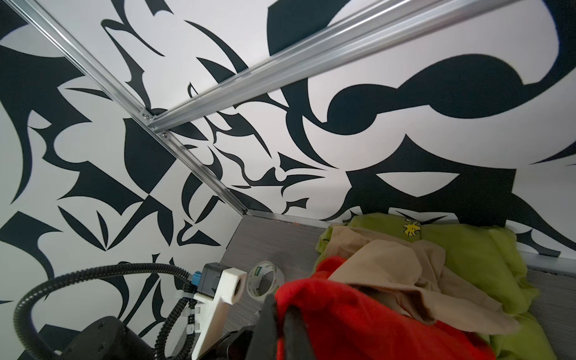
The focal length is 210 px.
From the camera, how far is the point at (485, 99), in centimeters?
24.2
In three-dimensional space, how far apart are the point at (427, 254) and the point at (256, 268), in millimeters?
387
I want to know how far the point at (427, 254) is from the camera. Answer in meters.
0.341
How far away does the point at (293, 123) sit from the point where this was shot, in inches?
15.5
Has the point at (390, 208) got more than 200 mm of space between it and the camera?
yes
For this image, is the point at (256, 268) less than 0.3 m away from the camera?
no
